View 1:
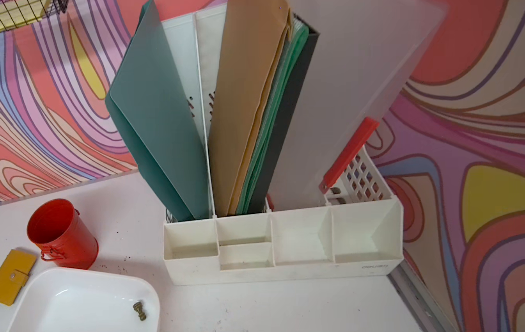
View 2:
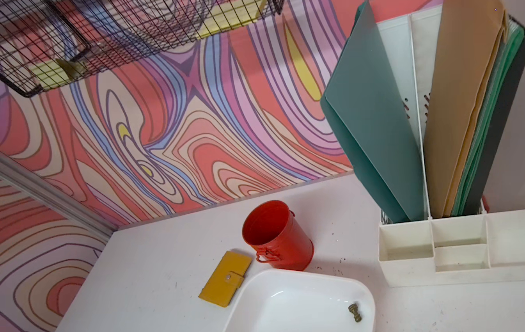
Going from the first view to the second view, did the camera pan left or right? Left.
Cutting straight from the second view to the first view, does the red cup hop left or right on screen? Left.
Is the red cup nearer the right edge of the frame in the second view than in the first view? Yes.
